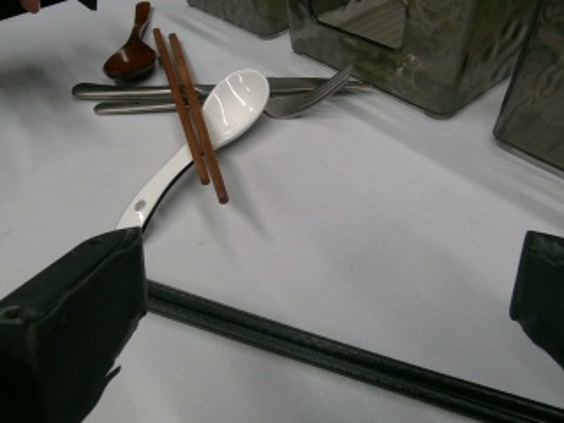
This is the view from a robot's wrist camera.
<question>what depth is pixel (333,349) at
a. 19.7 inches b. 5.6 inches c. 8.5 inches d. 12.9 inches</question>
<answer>b</answer>
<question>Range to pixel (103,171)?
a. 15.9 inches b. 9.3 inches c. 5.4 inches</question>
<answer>b</answer>
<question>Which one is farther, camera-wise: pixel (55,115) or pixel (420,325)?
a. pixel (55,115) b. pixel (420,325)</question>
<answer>a</answer>
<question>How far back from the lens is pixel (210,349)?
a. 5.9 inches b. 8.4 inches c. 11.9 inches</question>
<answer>a</answer>
